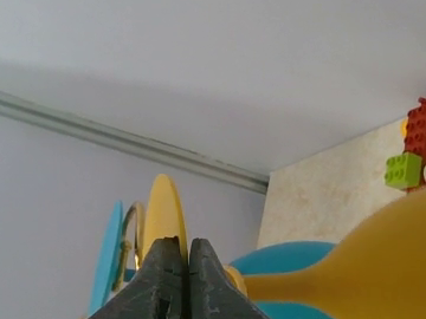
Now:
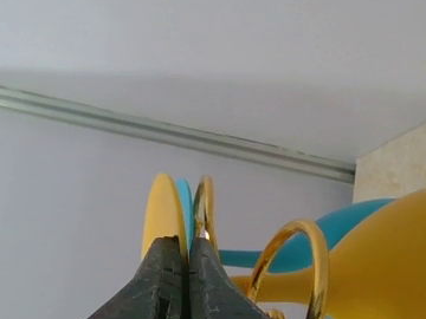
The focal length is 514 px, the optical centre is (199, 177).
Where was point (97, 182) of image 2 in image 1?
[13, 174]
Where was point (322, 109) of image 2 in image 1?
[243, 124]
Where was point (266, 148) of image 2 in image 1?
[187, 154]
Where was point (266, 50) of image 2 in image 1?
[196, 64]
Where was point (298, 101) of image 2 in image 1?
[222, 114]
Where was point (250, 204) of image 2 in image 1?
hidden
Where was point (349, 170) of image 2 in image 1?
[263, 182]
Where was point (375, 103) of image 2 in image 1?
[292, 124]
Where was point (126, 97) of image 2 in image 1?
[50, 91]
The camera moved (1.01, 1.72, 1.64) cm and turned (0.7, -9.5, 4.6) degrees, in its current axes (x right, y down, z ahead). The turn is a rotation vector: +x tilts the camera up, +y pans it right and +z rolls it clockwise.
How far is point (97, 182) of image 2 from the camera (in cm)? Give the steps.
In image 1: (13, 174)
Lens distortion: small
With the camera's turn undone = (13, 174) rotated by (-0.7, 9.5, -4.6) degrees = (105, 191)
Parallax in y = 191 − 182 = 9 px, too small to triangulate
Depth by eye ≈ 88.8 cm
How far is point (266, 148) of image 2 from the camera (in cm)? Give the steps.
In image 1: (187, 154)
Lens distortion: small
With the camera's turn undone = (187, 154) rotated by (-0.7, 9.5, -4.6) degrees = (271, 158)
Parallax in y = 158 − 148 = 10 px
Pixels from centre = 158 − 177 = -19 px
Depth = (focal length × move down − pixels from centre × move ahead) / parallax = (514 × 1.72 − (-19) × 1.64) / 10 = (884.08 − (-31.16)) / 10 = 915.24 / 10 = 91.5 cm
